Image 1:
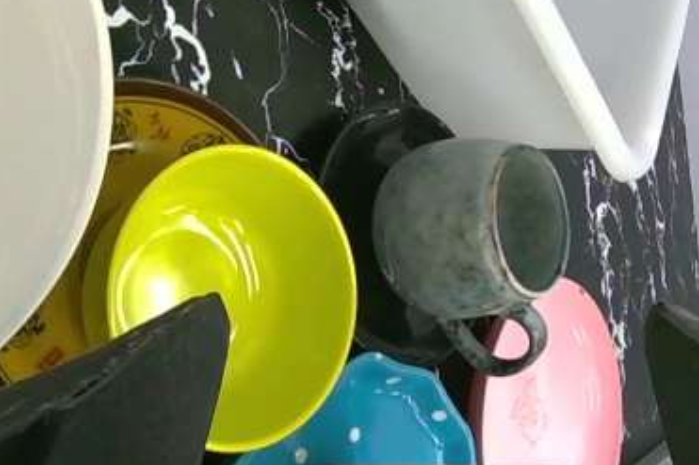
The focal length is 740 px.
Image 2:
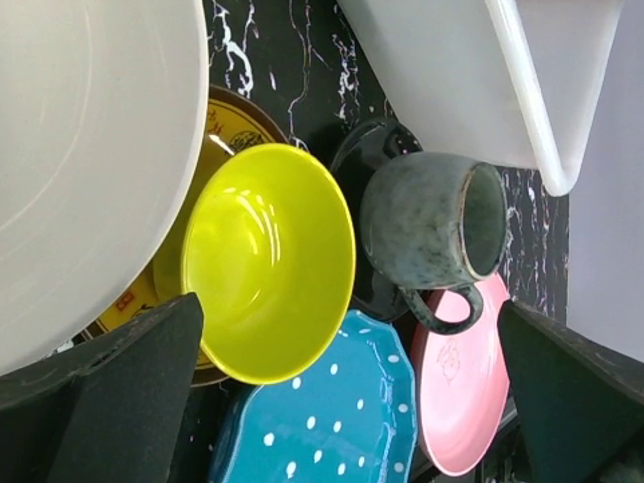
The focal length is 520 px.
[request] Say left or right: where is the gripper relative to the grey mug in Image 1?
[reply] left
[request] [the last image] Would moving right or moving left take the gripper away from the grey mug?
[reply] left
